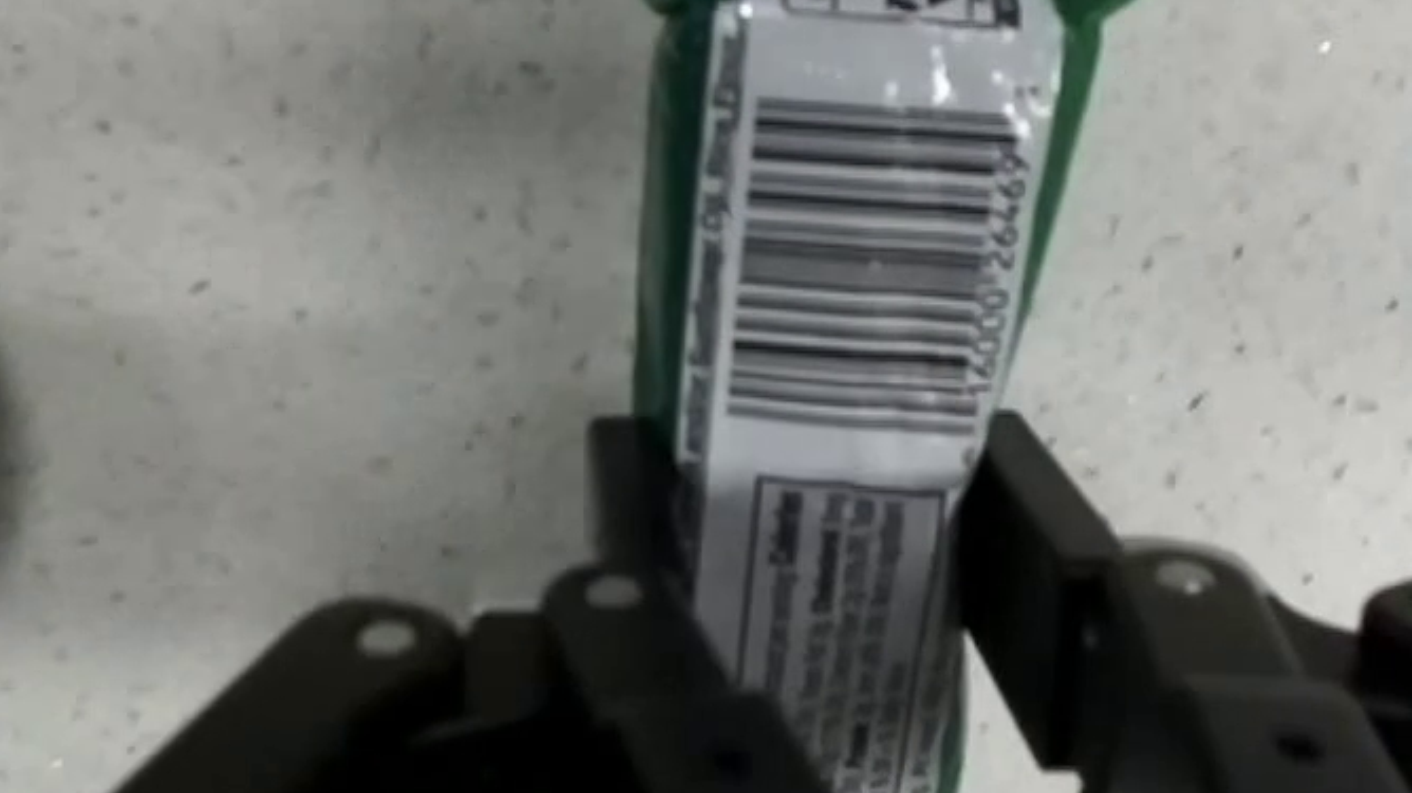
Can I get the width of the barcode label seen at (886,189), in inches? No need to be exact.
1
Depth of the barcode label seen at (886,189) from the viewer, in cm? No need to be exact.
14
